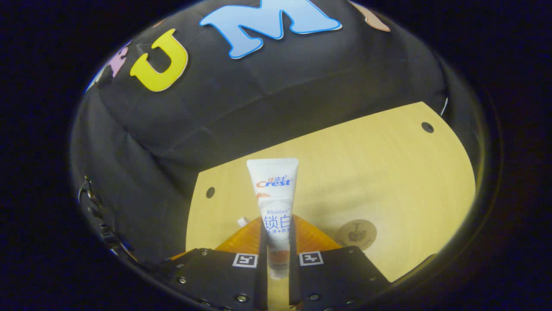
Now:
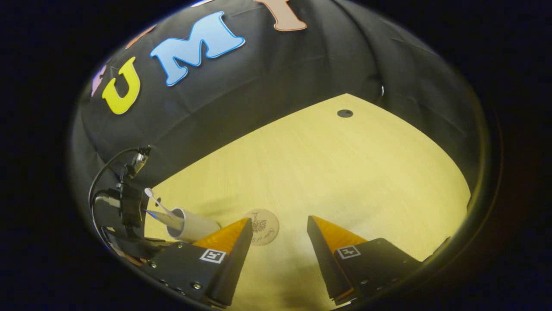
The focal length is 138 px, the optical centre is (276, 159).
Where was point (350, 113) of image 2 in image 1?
[431, 128]
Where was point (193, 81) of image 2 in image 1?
[271, 56]
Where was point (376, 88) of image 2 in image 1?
[441, 104]
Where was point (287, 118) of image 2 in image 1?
[374, 118]
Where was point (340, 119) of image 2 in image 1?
[424, 132]
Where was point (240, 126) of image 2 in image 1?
[323, 117]
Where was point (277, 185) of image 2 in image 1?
[380, 200]
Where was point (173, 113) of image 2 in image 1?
[240, 92]
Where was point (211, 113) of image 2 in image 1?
[293, 98]
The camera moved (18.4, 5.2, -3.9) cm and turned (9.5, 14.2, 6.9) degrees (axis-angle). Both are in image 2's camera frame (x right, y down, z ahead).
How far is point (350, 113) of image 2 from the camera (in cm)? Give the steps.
In image 1: (431, 128)
Lens distortion: too large to triangulate
Depth ≈ 40.1 cm
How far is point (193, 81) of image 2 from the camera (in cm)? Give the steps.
In image 1: (271, 56)
Lens distortion: too large to triangulate
Depth ≈ 37.2 cm
